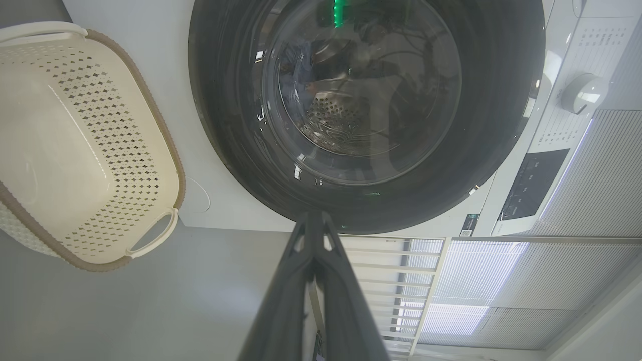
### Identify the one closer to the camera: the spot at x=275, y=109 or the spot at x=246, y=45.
the spot at x=246, y=45

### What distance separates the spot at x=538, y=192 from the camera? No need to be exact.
approximately 416 mm

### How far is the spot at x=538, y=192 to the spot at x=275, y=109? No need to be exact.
approximately 470 mm

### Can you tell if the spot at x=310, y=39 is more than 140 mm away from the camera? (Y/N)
Y

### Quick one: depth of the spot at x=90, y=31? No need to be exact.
approximately 277 mm

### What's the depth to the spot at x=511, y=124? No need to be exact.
approximately 314 mm

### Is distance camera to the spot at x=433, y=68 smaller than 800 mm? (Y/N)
Y

